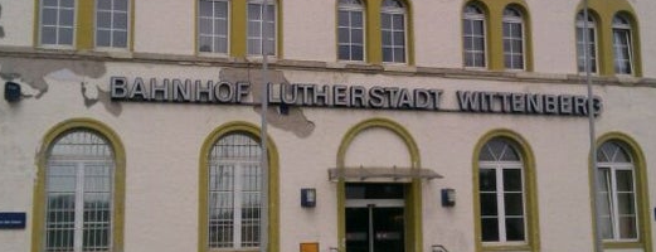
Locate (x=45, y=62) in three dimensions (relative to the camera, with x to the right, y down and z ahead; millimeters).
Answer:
(-6072, -1372, 20055)

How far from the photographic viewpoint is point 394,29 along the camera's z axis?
23272mm

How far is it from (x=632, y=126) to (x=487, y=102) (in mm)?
4667

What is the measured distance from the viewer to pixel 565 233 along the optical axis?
23787mm

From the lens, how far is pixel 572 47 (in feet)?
81.0

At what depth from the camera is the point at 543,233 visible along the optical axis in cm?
2353

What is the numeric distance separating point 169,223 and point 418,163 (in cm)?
627

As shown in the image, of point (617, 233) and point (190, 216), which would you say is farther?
point (617, 233)

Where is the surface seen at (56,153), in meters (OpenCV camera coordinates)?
(-5.87, 0.58, 20.14)

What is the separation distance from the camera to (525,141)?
23784 mm

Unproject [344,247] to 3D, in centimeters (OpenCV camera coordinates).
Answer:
(39, 287, 2179)

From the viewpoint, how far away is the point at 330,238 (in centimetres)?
2170

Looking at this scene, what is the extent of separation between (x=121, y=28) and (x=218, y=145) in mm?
3430

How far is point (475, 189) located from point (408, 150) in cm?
202

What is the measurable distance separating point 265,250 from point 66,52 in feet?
20.6

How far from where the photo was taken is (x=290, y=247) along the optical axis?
21.3 meters

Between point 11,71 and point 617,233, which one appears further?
point 617,233

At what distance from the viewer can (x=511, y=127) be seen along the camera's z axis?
77.8 feet

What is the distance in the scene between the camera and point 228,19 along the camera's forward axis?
21752 millimetres

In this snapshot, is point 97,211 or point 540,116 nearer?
point 97,211

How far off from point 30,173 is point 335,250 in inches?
276
